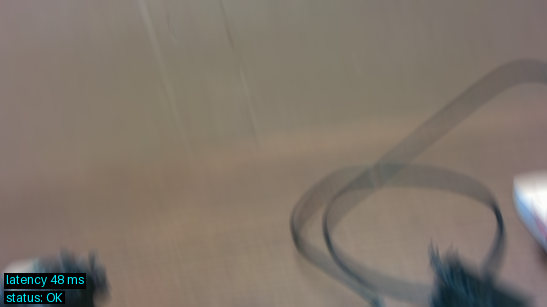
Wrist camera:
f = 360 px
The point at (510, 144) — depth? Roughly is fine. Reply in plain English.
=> It's about 47 centimeters away.
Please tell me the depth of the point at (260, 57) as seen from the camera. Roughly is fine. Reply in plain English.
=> Approximately 59 centimeters.
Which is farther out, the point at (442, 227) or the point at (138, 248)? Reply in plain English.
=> Farther: the point at (138, 248)
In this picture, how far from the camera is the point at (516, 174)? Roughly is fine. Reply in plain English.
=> It's roughly 41 centimeters from the lens.
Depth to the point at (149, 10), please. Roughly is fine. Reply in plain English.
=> I'd say 58 centimeters.
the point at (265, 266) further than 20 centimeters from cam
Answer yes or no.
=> yes
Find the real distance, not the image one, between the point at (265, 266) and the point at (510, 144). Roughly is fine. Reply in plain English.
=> Roughly 36 centimeters.
